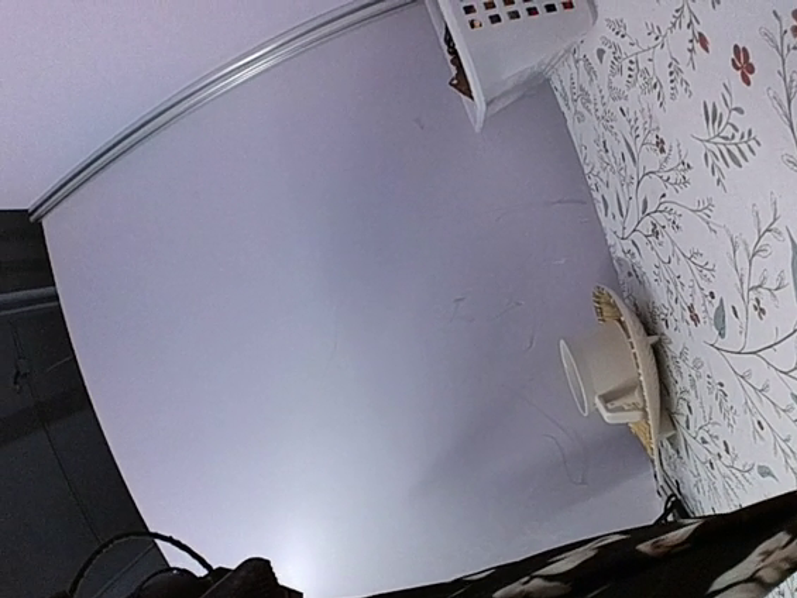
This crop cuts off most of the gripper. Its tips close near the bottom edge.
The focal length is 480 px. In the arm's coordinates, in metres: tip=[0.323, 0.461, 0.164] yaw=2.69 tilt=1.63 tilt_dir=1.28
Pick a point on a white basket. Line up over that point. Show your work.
White basket: at (509, 41)
Going straight down, the gripper lands: right of the picture
Error right in the picture ≈ -0.079 m
Error up in the picture ≈ -0.282 m
Picture right, in the arm's axes = (cos(yaw), sin(yaw)) = (cos(2.69), sin(2.69)) = (-0.900, 0.436)
Picture up, in the arm's axes = (-sin(yaw), cos(yaw)) = (-0.436, -0.900)
Move = error right × picture right + error up × picture up = -0.079 × (-0.900, 0.436) + (-0.282) × (-0.436, -0.900) = (0.194, 0.219) m
Goal = tip + move = (0.323, 0.461) + (0.194, 0.219) = (0.517, 0.680) m
Length of the move = √(0.194² + 0.219²) = 0.293 m
Lined up already (within 0.02 m)? 0.293 ≥ 0.02, so no
